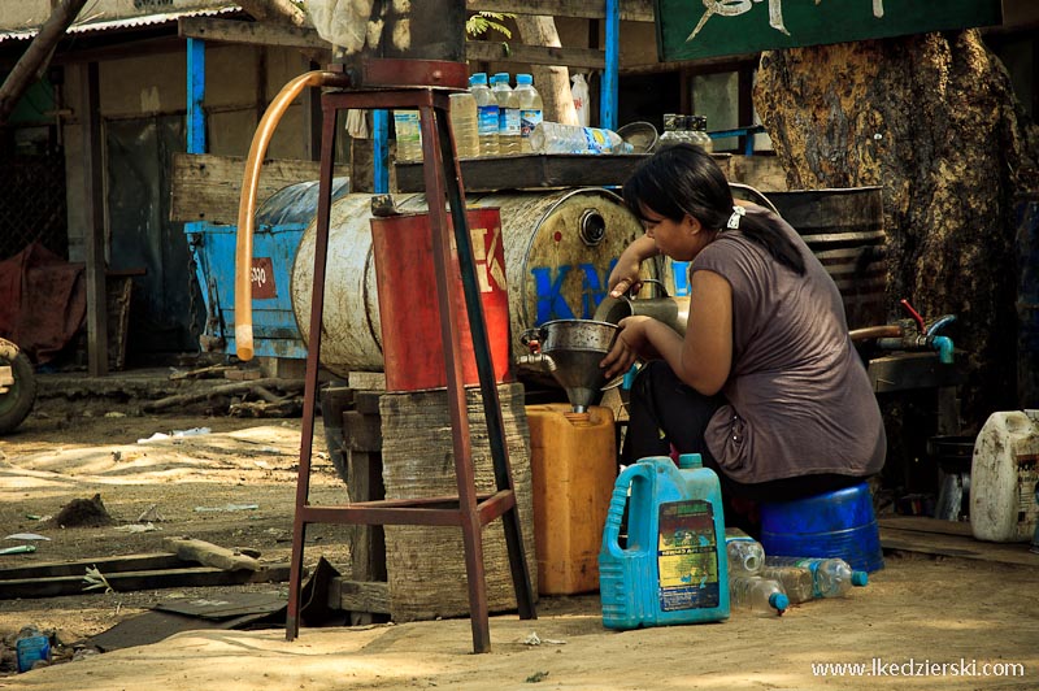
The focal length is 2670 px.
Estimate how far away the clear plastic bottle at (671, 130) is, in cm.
1146.5
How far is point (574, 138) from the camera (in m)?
10.344
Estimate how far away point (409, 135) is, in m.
10.820
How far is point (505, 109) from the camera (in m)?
10.445
